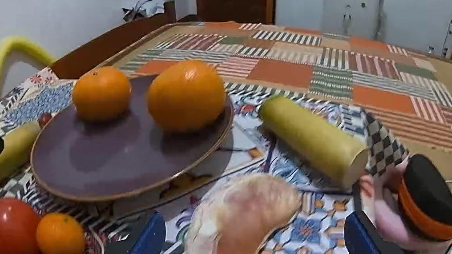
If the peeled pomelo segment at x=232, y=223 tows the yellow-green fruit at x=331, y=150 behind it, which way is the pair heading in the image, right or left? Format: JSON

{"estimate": "left"}

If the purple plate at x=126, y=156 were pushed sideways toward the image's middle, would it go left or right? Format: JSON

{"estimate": "right"}

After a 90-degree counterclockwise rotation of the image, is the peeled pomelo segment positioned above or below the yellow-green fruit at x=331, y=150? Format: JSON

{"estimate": "below"}

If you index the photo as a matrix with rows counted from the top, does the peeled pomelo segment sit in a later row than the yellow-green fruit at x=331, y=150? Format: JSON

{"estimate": "yes"}

